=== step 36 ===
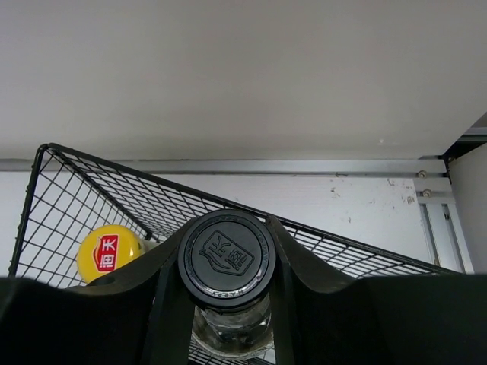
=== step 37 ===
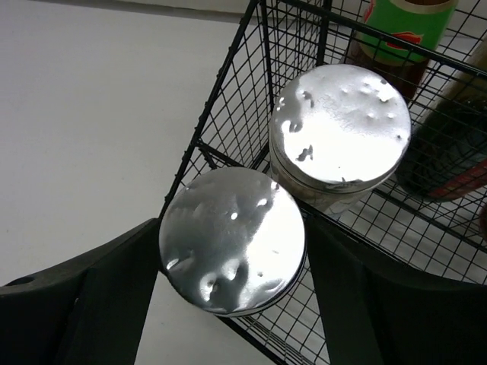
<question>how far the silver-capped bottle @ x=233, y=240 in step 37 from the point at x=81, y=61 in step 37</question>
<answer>The vector from the silver-capped bottle @ x=233, y=240 in step 37 to the point at x=81, y=61 in step 37 has a length of 408mm.</answer>
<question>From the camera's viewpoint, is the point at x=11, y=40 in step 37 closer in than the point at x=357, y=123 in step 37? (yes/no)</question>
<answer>no</answer>
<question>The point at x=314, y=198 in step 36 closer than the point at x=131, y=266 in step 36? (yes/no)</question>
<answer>no</answer>
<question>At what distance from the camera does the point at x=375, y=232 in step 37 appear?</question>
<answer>The depth of the point at x=375, y=232 in step 37 is 282mm.</answer>
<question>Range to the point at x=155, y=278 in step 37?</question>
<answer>The estimated depth of the point at x=155, y=278 in step 37 from the camera is 137mm.</answer>
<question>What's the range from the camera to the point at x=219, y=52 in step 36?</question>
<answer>Seen from the camera, the point at x=219, y=52 in step 36 lies at a depth of 277mm.</answer>
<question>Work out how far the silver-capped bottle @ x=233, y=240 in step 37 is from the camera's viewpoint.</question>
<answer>The camera sees the silver-capped bottle @ x=233, y=240 in step 37 at a depth of 107mm.</answer>
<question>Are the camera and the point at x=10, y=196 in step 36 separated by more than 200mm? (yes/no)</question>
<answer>yes</answer>
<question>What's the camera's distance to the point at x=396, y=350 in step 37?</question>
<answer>The camera depth at the point at x=396, y=350 in step 37 is 66mm.</answer>
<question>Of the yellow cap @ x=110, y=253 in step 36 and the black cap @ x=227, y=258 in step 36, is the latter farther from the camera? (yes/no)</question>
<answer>no</answer>
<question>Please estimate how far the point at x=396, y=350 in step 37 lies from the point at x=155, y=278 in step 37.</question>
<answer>A string stretched from the point at x=396, y=350 in step 37 to the point at x=155, y=278 in step 37 would measure 103mm.</answer>
